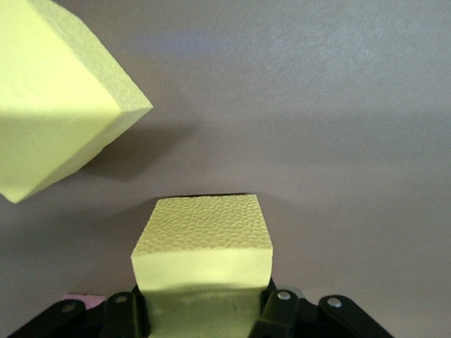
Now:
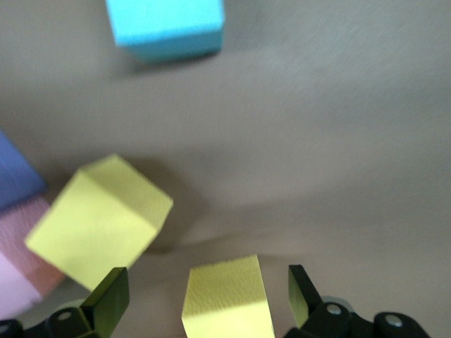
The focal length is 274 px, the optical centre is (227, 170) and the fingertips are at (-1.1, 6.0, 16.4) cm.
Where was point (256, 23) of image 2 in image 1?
out of view
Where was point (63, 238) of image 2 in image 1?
out of view
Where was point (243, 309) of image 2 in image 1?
[232, 252]
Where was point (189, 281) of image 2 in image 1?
[153, 213]
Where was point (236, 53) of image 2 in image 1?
out of view
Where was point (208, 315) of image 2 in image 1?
[176, 253]
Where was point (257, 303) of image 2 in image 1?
[256, 247]
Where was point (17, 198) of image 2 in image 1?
out of view
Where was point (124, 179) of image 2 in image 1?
[86, 41]
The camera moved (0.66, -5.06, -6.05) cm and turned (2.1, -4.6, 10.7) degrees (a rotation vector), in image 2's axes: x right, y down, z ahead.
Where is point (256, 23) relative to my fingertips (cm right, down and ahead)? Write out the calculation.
Same point in image 1: out of view, so can't triangulate
Estimated depth ≈ 19.8 cm
Right of the camera = (x − centre x) × depth / focal length = (256 − 227) × 19.8 / 274 = 2.1 cm
Down from the camera = (y − centre y) × depth / focal length = (23 − 170) × 19.8 / 274 = -10.6 cm
From the fingertips = (right, down, depth) − fingertips = (2.1, -10.6, 19.8) − (-1.1, 6.0, 16.4) = (3.2, -16.6, 3.4) cm
Is that point where the fingertips would close? no
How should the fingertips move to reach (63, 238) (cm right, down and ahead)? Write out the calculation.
Same point in image 1: out of view, so can't triangulate
Estimated depth ≈ 16.7 cm
Right of the camera = (x − centre x) × depth / focal length = (63 − 227) × 16.7 / 274 = -10.0 cm
Down from the camera = (y − centre y) × depth / focal length = (238 − 170) × 16.7 / 274 = 4.1 cm
From the fingertips = (right, down, depth) − fingertips = (-10.0, 4.1, 16.7) − (-1.1, 6.0, 16.4) = (-8.9, -1.9, 0.3) cm
Is that point where the fingertips would close? no
